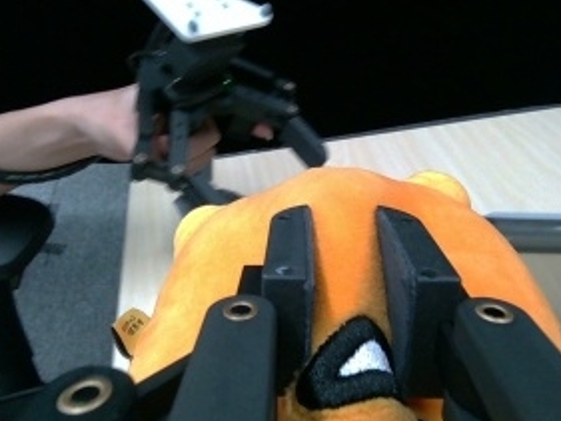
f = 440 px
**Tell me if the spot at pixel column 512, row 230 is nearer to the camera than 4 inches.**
Nope.

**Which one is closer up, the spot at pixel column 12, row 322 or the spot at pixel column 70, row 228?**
The spot at pixel column 12, row 322.

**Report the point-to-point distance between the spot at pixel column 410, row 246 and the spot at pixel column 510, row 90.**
55.5 inches.

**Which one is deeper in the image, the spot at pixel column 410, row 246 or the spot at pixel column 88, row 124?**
The spot at pixel column 88, row 124.

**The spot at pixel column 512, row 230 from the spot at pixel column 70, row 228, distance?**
56.1 inches.

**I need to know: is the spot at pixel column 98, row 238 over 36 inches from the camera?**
Yep.

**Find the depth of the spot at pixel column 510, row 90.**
49.9 inches.

